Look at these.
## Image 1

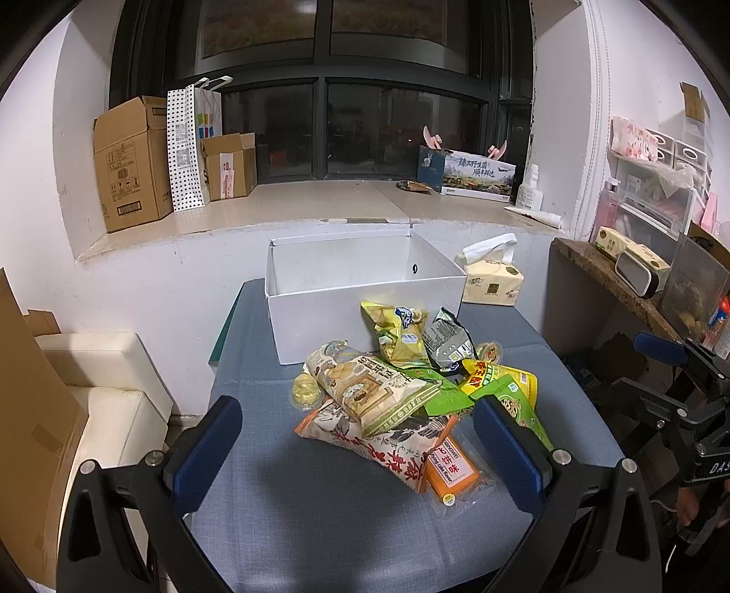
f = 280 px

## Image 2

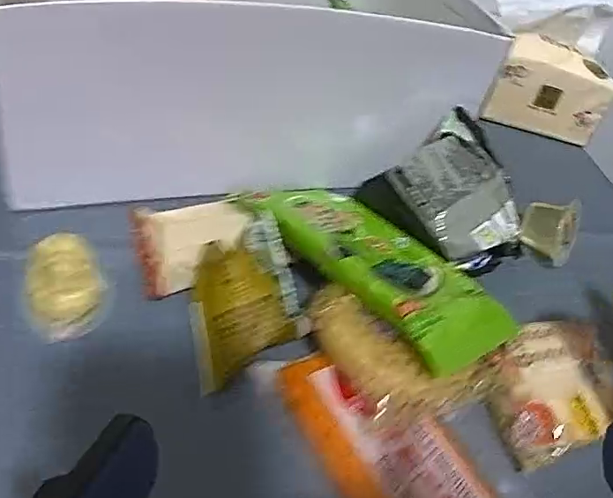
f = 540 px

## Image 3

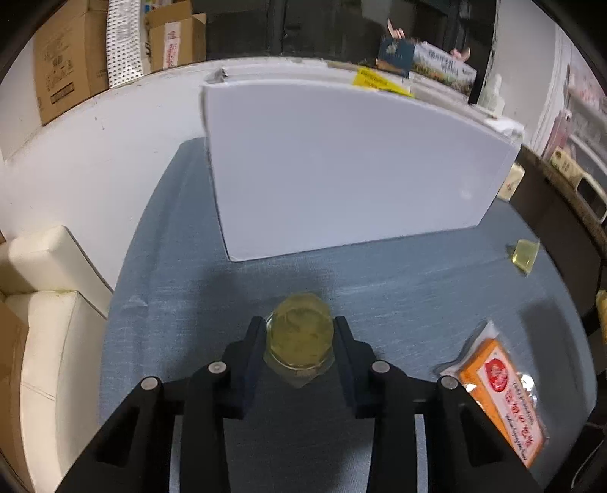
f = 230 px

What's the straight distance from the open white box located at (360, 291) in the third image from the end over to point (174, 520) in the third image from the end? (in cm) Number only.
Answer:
32.7
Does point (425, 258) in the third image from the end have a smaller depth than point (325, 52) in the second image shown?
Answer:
no
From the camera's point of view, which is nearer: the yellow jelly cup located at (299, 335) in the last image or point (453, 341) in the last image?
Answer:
yellow jelly cup located at (299, 335) in the last image
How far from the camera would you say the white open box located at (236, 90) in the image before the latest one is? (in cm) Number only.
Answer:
26.1
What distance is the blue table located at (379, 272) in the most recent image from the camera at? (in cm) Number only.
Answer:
16.6
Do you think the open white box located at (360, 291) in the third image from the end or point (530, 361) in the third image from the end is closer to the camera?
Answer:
open white box located at (360, 291) in the third image from the end
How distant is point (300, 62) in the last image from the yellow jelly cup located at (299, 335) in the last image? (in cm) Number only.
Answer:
36.1
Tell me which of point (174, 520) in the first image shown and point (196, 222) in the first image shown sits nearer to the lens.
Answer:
point (174, 520) in the first image shown
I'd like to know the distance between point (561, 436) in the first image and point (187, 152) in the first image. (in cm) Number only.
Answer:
104.9
